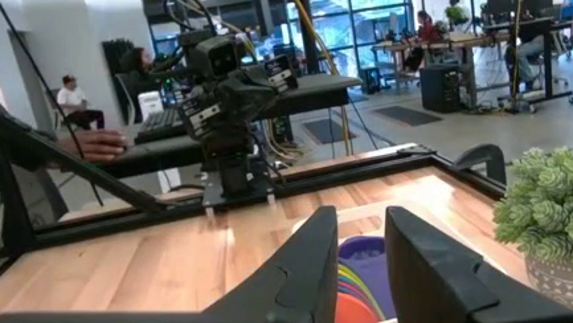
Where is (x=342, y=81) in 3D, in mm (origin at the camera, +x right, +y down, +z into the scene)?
(151, -214, 1133)

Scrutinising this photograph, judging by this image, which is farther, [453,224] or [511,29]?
[511,29]

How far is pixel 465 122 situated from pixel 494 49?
1195 mm

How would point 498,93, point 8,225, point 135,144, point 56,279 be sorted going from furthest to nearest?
point 498,93
point 135,144
point 8,225
point 56,279

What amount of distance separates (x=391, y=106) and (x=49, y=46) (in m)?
3.900

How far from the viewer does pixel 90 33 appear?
4.711 metres

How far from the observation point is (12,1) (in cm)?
461.9

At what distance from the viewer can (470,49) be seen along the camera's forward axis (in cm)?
445.0

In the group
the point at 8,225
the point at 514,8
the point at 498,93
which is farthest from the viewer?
the point at 498,93

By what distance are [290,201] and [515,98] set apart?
13.618 feet

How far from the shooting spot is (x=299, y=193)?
77.6cm

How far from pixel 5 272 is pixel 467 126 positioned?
3.931 m

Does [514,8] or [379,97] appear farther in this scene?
[379,97]

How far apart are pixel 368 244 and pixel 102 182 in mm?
477

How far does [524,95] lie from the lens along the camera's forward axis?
4.157m

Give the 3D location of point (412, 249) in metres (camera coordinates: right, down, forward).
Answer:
(0.026, 0.018, 0.086)

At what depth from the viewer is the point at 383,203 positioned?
2.189 feet

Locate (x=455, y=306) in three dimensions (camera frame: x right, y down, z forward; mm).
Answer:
(27, 23, 66)

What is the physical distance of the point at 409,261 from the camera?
8.7 centimetres

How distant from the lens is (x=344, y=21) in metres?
5.274

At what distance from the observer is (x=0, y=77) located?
4.841 metres

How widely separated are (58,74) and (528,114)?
15.987 ft

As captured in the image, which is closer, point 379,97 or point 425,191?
point 425,191
